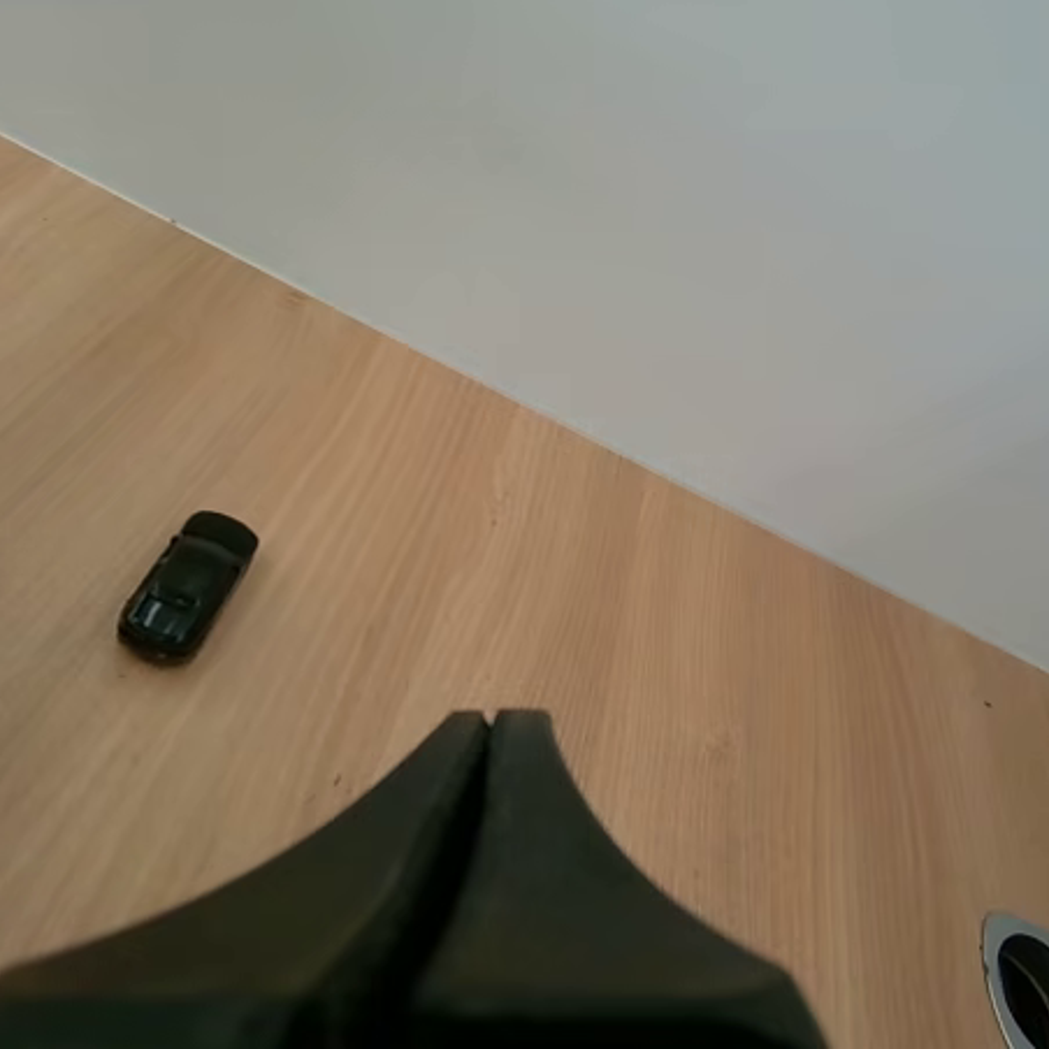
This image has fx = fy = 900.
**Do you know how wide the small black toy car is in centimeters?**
2.7 cm

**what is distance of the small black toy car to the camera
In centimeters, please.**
30.3 cm

